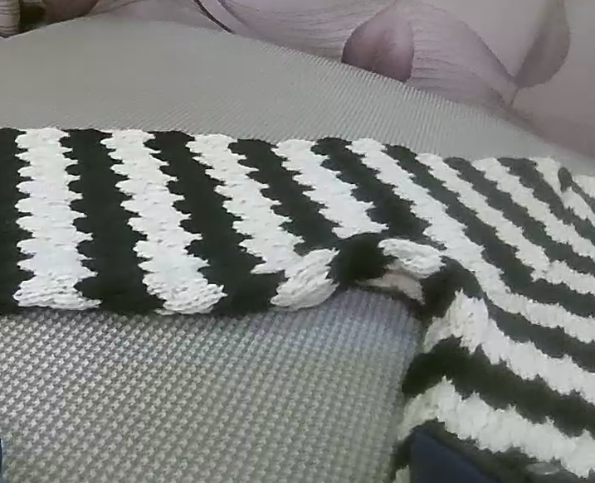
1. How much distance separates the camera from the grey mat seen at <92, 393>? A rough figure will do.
~0.17 meters
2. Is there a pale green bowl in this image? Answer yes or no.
no
